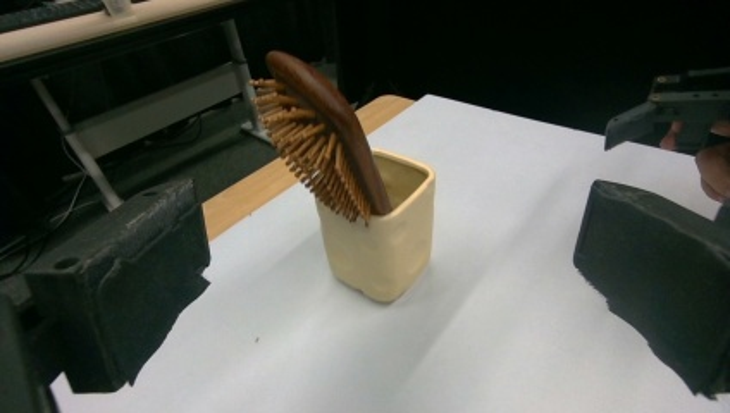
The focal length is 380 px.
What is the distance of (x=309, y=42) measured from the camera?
2.41 metres

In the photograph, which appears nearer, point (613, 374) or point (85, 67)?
point (613, 374)

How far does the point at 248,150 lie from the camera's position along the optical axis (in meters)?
1.86

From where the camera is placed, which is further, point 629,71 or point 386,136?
point 629,71

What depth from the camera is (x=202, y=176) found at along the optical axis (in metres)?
1.71

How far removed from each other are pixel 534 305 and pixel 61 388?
408mm

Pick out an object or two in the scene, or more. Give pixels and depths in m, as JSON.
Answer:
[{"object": "cup", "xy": [381, 229], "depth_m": 0.278}]

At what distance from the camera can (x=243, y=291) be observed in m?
0.37

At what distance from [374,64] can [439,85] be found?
44.1cm

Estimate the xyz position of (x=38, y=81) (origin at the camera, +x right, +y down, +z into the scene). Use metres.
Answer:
(-1.044, -0.401, 1.187)

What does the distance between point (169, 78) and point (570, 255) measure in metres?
2.02

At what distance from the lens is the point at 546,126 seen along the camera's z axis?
560mm

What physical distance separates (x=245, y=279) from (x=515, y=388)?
0.869ft

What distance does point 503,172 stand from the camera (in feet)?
1.58

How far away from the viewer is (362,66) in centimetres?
153.3

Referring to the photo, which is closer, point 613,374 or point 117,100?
point 613,374

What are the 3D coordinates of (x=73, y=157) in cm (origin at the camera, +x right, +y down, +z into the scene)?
(-113.0, -19.1, 143.4)

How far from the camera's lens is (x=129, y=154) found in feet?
6.21
